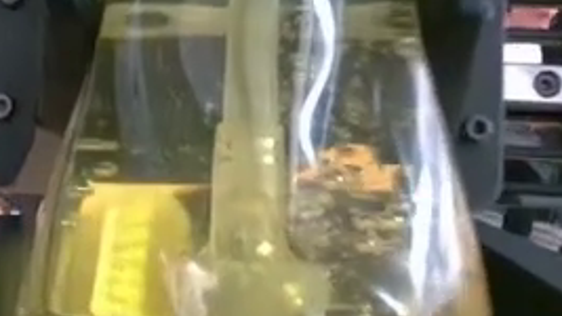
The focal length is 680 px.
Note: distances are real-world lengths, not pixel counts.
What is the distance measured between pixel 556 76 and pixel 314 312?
0.347ft

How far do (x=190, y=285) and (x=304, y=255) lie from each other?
1.3cm

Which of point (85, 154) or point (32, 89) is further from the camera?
point (32, 89)

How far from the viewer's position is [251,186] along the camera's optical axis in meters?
0.079

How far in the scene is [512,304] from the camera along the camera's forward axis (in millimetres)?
91

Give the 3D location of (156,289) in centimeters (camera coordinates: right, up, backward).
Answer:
(-1.4, -1.5, -7.7)

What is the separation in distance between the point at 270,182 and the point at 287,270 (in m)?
0.010

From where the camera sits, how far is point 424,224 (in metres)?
0.083

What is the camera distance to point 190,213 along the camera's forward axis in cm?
7.9

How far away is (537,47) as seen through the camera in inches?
6.29

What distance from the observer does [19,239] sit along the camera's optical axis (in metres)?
0.098

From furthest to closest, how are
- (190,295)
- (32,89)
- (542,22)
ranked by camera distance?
(542,22) → (32,89) → (190,295)

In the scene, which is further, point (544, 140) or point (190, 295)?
point (544, 140)

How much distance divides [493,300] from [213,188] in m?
0.041

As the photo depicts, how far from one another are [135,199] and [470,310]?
4.1cm

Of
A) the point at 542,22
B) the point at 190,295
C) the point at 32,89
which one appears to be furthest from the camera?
the point at 542,22

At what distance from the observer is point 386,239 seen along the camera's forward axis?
81 mm

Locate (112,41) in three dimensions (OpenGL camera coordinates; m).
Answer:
(-0.022, 0.015, -0.087)

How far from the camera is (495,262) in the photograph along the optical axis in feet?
0.312

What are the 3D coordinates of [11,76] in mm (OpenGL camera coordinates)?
(-55, 17, -133)

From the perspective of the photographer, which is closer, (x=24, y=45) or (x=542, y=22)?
(x=24, y=45)

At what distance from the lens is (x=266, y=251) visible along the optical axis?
0.077 m
